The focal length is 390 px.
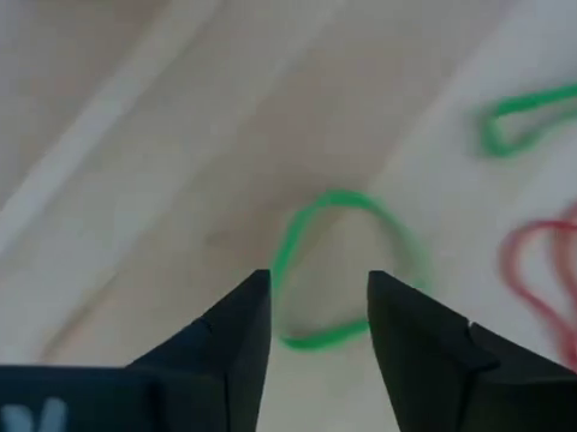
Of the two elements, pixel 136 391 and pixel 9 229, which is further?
pixel 9 229

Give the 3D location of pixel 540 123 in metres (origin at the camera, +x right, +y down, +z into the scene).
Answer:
(0.093, -0.035, 0.147)

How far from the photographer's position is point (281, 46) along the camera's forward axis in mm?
137

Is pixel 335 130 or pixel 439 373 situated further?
pixel 335 130

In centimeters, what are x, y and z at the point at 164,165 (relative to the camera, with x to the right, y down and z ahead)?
(-4.4, -1.8, 13.5)

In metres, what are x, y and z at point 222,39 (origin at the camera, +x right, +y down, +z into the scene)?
(-0.023, -0.062, 0.135)

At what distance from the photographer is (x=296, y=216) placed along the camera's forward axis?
14.0cm

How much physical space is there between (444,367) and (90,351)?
0.12m

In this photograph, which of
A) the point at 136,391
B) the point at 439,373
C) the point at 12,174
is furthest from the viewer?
the point at 12,174

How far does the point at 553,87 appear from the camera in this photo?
147mm

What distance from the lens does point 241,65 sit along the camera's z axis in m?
0.14

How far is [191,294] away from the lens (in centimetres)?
13.7

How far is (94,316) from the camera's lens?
0.13 meters

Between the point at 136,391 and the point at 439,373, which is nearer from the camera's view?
the point at 136,391

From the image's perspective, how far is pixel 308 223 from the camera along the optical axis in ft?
0.46

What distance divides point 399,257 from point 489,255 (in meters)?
0.04

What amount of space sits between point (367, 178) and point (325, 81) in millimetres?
38

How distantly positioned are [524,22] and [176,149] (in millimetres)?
135

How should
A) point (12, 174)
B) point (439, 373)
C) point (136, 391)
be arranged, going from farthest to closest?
1. point (12, 174)
2. point (439, 373)
3. point (136, 391)

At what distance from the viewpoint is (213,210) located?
0.449 ft

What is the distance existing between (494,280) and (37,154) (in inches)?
6.73

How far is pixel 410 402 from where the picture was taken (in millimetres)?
78

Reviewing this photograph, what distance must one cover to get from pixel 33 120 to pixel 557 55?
0.19 m
